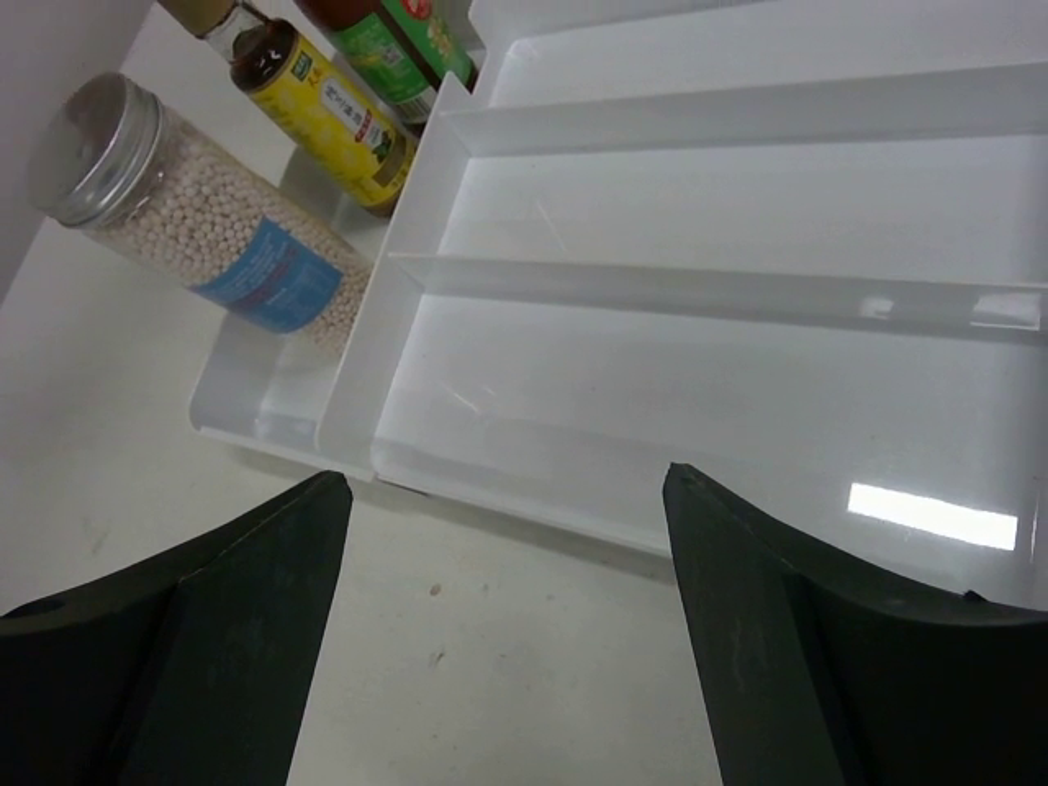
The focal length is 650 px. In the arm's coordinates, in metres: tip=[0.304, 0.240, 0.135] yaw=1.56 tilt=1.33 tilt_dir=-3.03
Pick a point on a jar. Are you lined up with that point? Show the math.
Jar: pixel (121, 171)
Spot straight below the gripper: (648, 559)
Offset right in the image ≈ -0.130 m
Offset up in the image ≈ 0.120 m
Image right, in the arm's axes = (cos(yaw), sin(yaw)) = (cos(1.56), sin(1.56)) = (0.011, 1.000)
Image up, in the arm's axes = (-sin(yaw), cos(yaw)) = (-1.000, 0.011)
Move = offset right · image right + offset up · image up = -0.130 · (0.011, 1.000) + 0.120 · (-1.000, 0.011) = (-0.121, -0.129) m
Target = tip + move = (0.304, 0.240) + (-0.121, -0.129) = (0.183, 0.111) m
Length of the move = √((-0.121)² + (-0.129)²) = 0.177 m
Lined up (within 0.02 m)? 0.177 ≥ 0.02, so no
